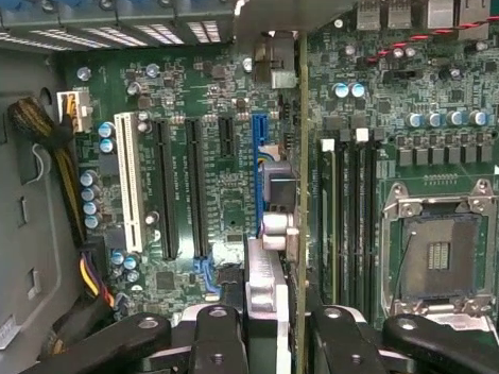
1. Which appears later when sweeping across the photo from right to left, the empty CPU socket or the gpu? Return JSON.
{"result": "the gpu"}
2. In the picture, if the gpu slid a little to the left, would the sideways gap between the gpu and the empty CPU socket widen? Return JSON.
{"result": "yes"}
